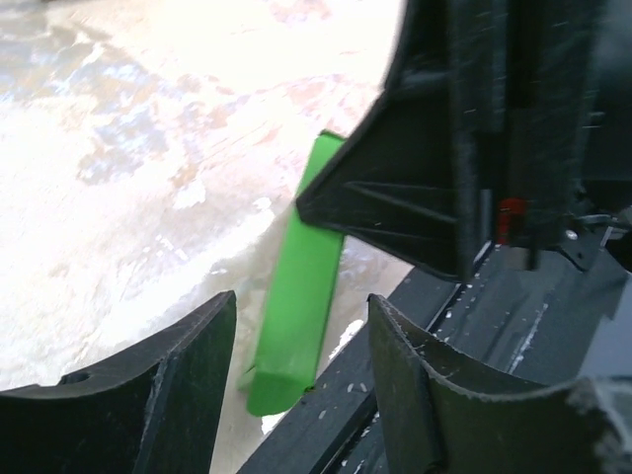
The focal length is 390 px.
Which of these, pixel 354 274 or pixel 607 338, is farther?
pixel 607 338

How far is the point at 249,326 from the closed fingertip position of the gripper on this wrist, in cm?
9.4

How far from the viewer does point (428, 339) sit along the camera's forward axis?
0.323 feet

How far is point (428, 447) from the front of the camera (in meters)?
0.066

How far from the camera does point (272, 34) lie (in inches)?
12.88

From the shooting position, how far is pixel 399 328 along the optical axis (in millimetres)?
106

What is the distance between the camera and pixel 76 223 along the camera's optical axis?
8.53 inches

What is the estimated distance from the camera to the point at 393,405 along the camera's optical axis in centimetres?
9.5

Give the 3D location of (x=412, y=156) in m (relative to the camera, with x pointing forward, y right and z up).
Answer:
(0.121, 0.028, 0.026)

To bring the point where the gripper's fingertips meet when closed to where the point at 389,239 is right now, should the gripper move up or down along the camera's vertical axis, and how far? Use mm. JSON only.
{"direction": "up", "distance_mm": 25}

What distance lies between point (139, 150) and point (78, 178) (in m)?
0.040

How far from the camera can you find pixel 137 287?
216 mm

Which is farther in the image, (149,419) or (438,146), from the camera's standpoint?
(438,146)

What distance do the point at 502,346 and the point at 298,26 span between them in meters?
0.318

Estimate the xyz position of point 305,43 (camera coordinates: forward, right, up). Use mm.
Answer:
(337, -15, 173)

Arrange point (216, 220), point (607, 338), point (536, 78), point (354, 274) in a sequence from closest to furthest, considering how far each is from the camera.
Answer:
point (536, 78) → point (216, 220) → point (354, 274) → point (607, 338)

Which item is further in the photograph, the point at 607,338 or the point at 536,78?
the point at 607,338

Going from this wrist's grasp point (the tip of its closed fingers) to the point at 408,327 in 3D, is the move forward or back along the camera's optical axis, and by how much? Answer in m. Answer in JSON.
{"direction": "back", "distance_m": 0.040}

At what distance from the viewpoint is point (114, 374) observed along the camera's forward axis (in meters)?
0.075

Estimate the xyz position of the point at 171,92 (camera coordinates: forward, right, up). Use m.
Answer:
(0.270, -0.107, 0.105)

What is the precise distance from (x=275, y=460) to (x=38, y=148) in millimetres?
228

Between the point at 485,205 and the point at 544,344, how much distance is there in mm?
236

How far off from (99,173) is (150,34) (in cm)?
12.3

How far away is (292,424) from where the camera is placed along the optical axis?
232 mm

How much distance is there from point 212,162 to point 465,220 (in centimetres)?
19.6

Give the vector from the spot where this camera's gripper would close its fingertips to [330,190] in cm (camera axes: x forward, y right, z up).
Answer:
(0.2, 1.1, 4.4)

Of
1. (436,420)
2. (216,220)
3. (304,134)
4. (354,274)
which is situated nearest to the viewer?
(436,420)
